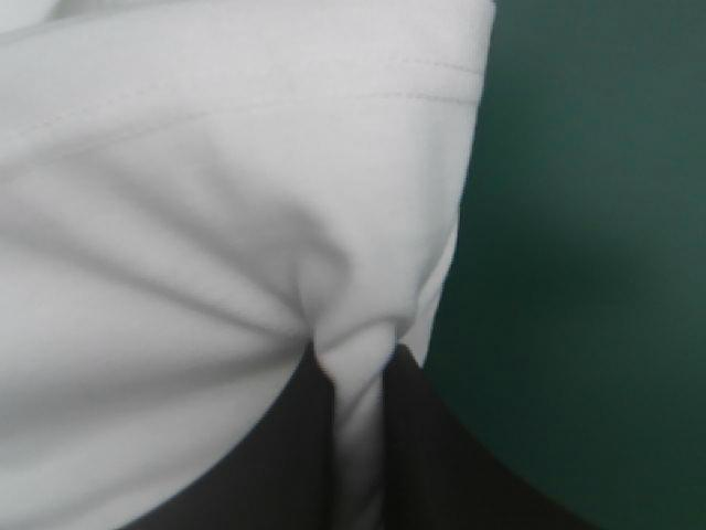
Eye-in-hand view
1. How much distance separates the camera from the spot at pixel x=483, y=512 (centimeters)? Format: JSON
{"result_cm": 6.3}
2. Now determine: the spot at pixel x=591, y=310 or the spot at pixel x=230, y=472, which is farther from the camera? Format: JSON
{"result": "spot at pixel x=591, y=310"}
3. How long would a straight line from the spot at pixel x=591, y=310 to the spot at pixel x=147, y=433 be (centimeters)? Format: JSON
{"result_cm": 11.6}
